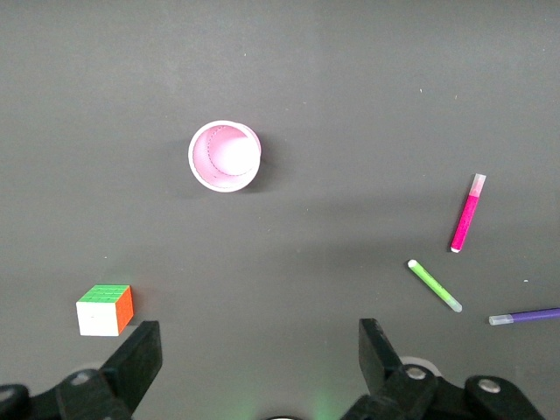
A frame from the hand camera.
| the pink cup offset left or right | Left by 7.9 centimeters |
| the pink cup up/down offset (gripper frame) | Up by 12.9 centimeters |
| the pink cup distance from viewpoint | 51.6 centimeters |
